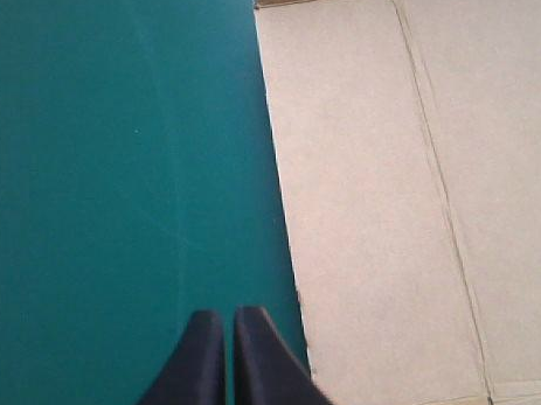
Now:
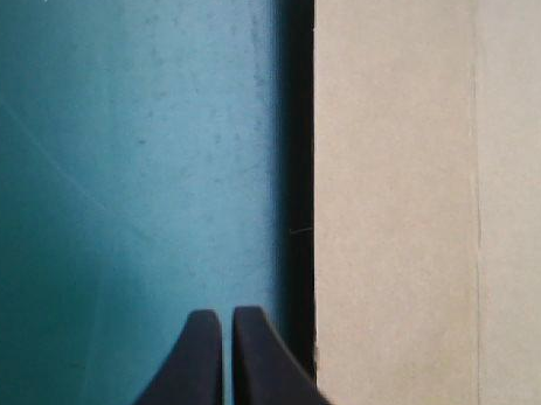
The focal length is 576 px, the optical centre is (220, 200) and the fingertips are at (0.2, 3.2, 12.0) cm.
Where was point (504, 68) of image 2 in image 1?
[442, 69]
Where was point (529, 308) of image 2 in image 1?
[511, 243]
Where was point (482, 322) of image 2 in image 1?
[461, 260]
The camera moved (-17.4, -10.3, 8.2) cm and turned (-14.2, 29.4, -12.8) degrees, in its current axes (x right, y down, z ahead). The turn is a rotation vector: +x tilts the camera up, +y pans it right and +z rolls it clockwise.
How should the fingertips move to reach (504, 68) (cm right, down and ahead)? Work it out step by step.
In image 1: (442, 69)
Lens distortion: small
Corrected for the turn = (442, 69) rotated by (14.2, -29.4, 12.8) degrees = (182, -57)
Parallax in x = 182 - 504 = -322 px
Pixels from centre = 182 - 220 = -38 px
Depth = (focal length * move right - pixels from centre * move ahead) / parallax = (576 * (-17.4) - (-38) * 8.2) / (-322) = (-10022.4 - (-311.6)) / (-322) = -9710.8 / (-322) = 30.2 cm
Right of the camera ~ 14.6 cm
Down from the camera ~ -6.9 cm
Offset = (right, down, depth) - fingertips = (14.6, -6.9, 30.2) - (0.2, 3.2, 12.0) = (14.4, -10.1, 18.2) cm
Between the fingers? no
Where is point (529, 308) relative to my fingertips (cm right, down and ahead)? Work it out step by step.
In image 1: (511, 243)
Lens distortion: small
Corrected for the turn = (511, 243) rotated by (14.2, -29.4, 12.8) degrees = (196, 126)
Parallax in x = 196 - 529 = -333 px
Pixels from centre = 196 - 220 = -24 px
Depth = (focal length * move right - pixels from centre * move ahead) / parallax = (576 * (-17.4) - (-24) * 8.2) / (-333) = (-10022.4 - (-196.8)) / (-333) = -9825.6 / (-333) = 29.5 cm
Right of the camera ~ 15.7 cm
Down from the camera ~ 5.5 cm
Offset = (right, down, depth) - fingertips = (15.7, 5.5, 29.5) - (0.2, 3.2, 12.0) = (15.5, 2.3, 17.5) cm
Between the fingers? no
